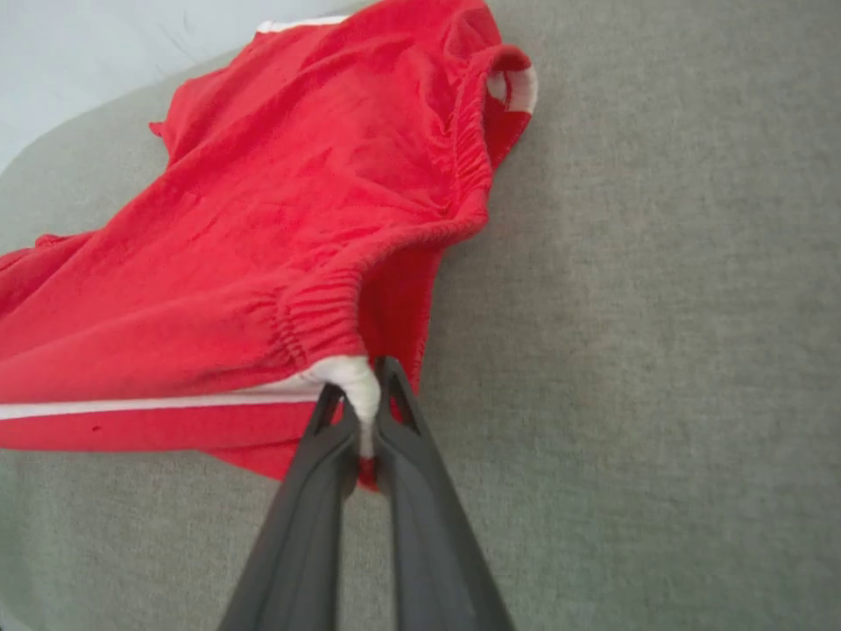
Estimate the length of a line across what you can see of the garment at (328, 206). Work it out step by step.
True size ≈ 26.4 cm
Edges: (52, 449), (511, 46)
Apparent size = √((511 - 52)² + (449 - 46)²) = 611 px
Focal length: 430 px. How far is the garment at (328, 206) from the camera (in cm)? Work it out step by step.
Depth = focal length × true size / apparent size = 430 × 26.4 / 611 = 18.6 cm
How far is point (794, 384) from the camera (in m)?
0.120
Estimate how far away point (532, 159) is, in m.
0.184
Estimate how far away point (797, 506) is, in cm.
11.1
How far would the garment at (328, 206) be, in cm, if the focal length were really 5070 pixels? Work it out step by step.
Depth = focal length × true size / apparent size = 5070 × 26.4 / 611 = 219.1 cm
